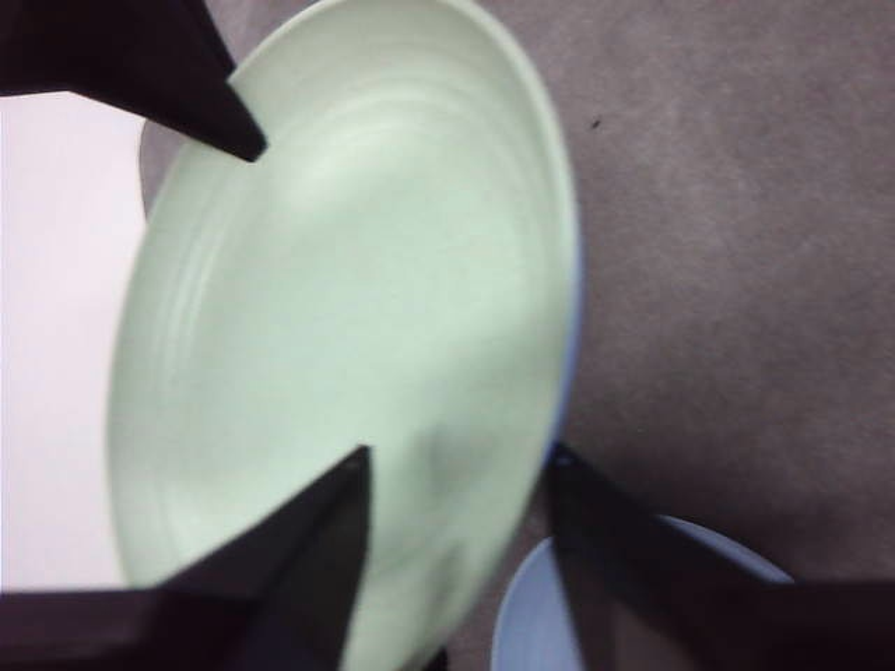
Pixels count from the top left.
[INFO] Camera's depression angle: 41 degrees
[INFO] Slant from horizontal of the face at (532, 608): 40 degrees
